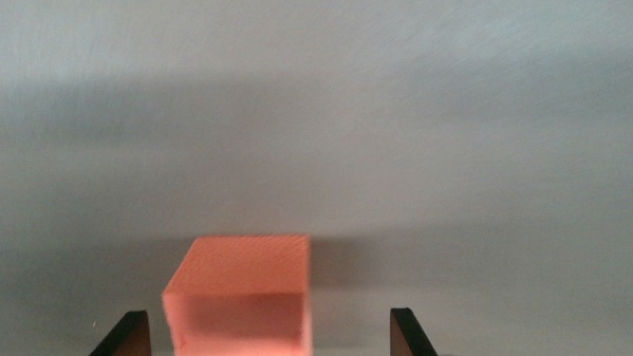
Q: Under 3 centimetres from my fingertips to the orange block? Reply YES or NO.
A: YES
